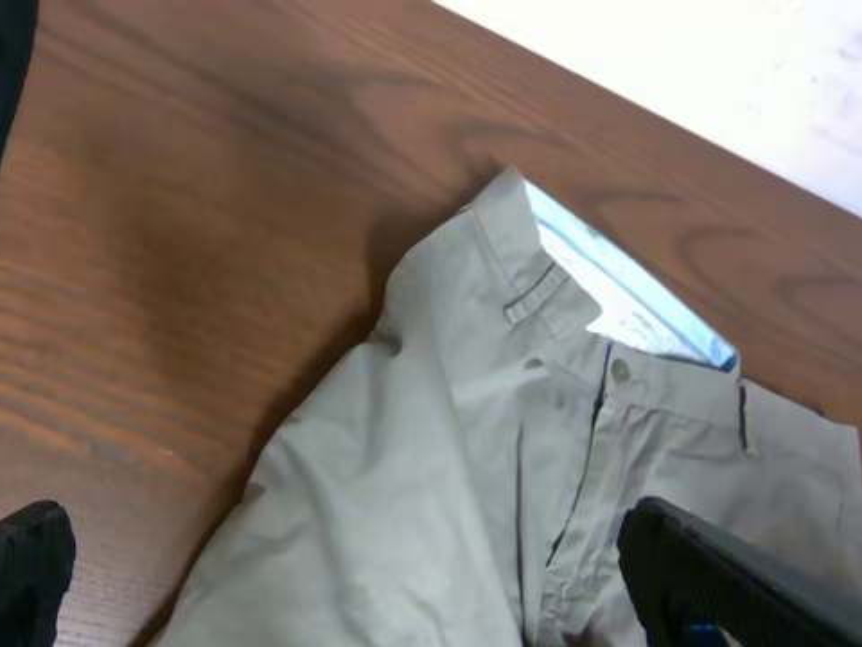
Going 21 inches along the direction the fingers point: short of the button at (622, 374) still? Format: JSON Answer: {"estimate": false}
How far do I need to slide sideways to line up with the button at (622, 374) in inches? Format: JSON Count left as positive. Answer: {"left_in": -7.1}
